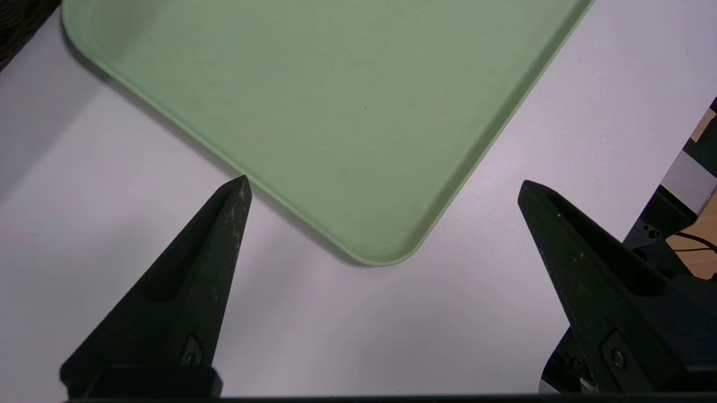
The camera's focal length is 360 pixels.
The estimated depth of the surface at (501, 62) from the camera is 27.0cm.
The camera sees the surface at (36, 123) at a depth of 21.9cm.
The Euclidean distance from the surface at (625, 140) to the surface at (176, 193) measures 34.3cm.
The depth of the surface at (501, 240) is 27.0cm.
Along the camera's viewing axis, the surface at (176, 193) is 23.2cm out.
Relative to the camera, the surface at (441, 215) sits at a depth of 25.1cm.
The estimated depth of the surface at (432, 303) from the camera is 26.0cm.
By my estimate, the surface at (625, 140) is 29.0cm from the camera.
